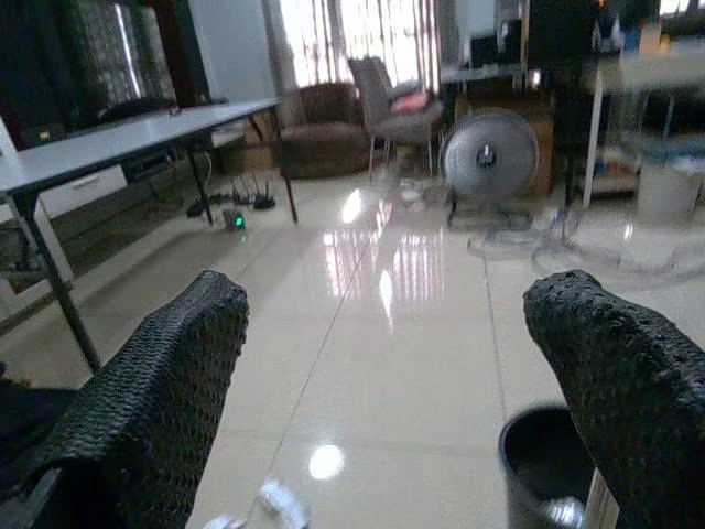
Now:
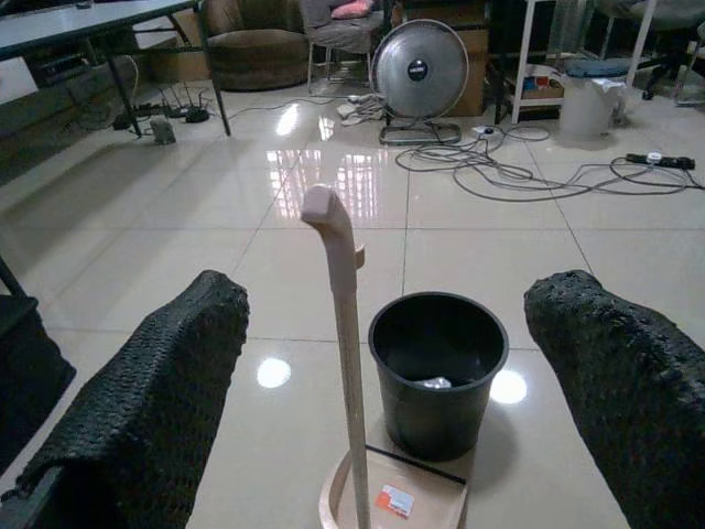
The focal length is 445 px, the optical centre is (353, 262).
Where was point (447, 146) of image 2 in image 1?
[519, 232]
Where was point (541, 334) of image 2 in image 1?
on the gripper
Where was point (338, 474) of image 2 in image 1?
out of view
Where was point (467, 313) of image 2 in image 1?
hidden
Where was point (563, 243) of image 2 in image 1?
hidden
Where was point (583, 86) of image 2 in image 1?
[662, 168]
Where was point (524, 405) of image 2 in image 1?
out of view
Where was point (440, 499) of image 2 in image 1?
out of view
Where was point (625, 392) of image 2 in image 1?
on the gripper
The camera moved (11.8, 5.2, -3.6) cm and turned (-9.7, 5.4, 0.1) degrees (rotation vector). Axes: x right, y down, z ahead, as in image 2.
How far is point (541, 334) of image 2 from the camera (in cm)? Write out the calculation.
Match in image 1: it moves with the camera, so can't triangulate
Depth by eye ≈ 10.1 cm
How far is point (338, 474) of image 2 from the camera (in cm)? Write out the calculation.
Match in image 1: out of view, so can't triangulate
Depth by eye ≈ 80.9 cm
